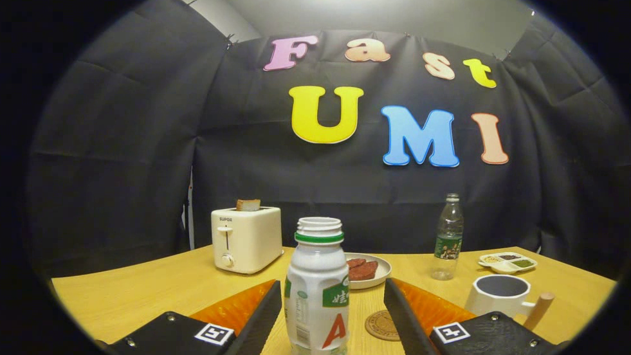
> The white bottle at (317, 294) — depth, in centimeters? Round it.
11
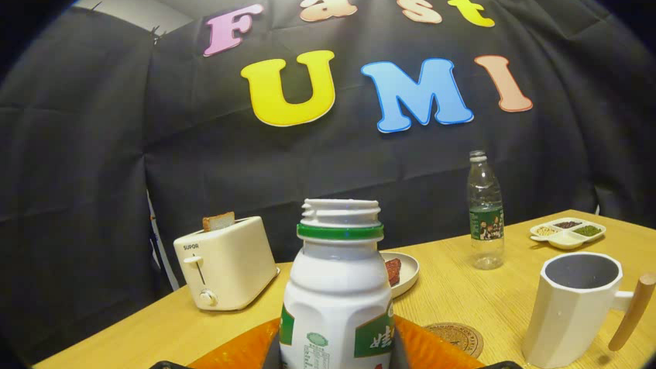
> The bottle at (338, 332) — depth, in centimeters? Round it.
8
